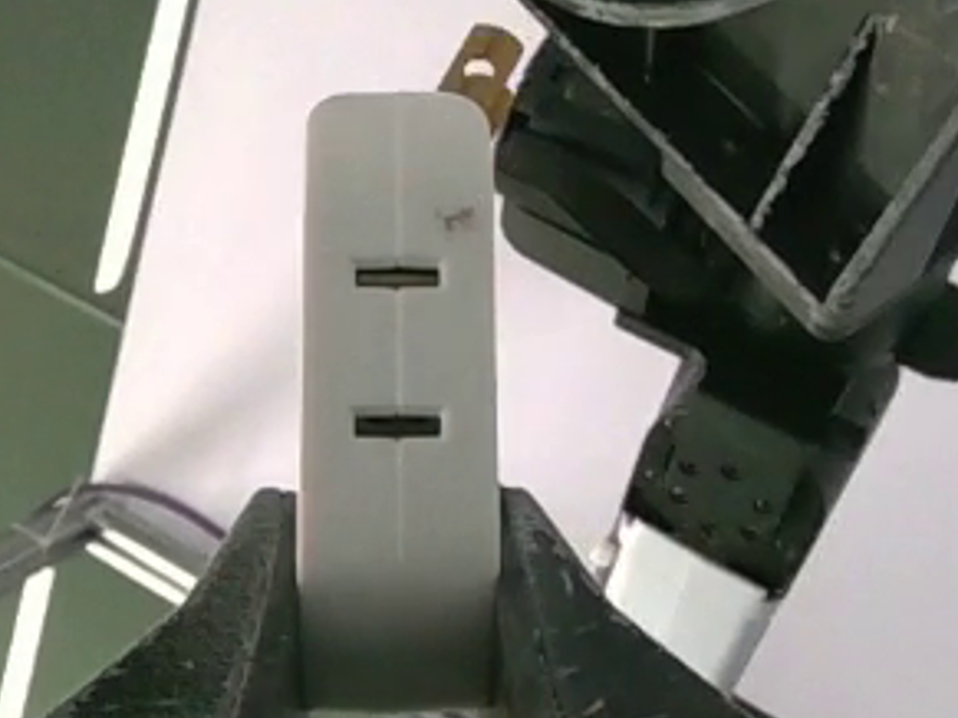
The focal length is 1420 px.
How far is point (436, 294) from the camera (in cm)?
11.9
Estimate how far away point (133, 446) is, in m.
1.092
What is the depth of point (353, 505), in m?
0.116
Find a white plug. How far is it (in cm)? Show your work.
Pixel: (403, 518)
Endpoints: (398, 93), (398, 709)
Size in pixels = 709 - 93 = 616 px
True size ~ 5.2 cm
Depth = focal length * true size / size in pixels = 1420 * 5.2 / 616 = 12.0 cm
